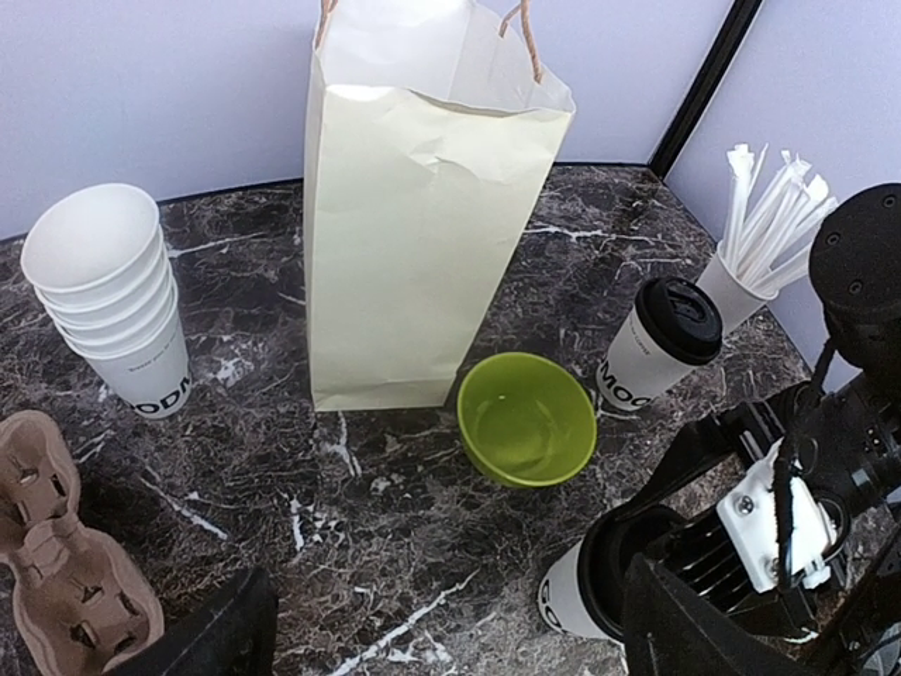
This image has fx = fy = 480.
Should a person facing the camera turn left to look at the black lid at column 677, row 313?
yes
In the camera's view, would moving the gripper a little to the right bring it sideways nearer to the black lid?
yes
